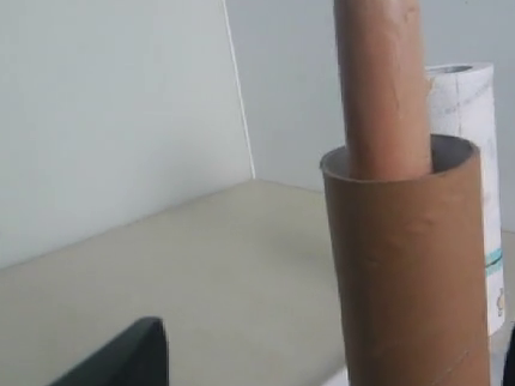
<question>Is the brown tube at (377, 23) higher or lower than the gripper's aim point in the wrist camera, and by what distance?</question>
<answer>Just 6cm up.</answer>
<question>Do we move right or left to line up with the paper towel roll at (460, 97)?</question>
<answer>Hmm, right.</answer>
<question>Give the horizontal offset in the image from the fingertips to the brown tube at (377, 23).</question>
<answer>It comes to 1cm to the right.</answer>
